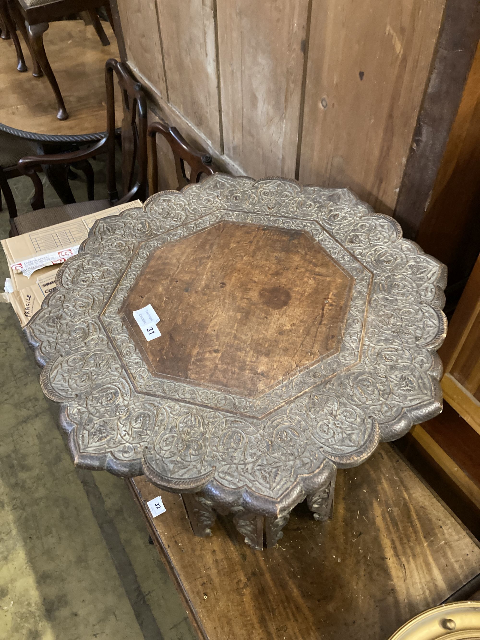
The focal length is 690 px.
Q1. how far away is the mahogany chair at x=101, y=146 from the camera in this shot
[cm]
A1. It's 250cm away.

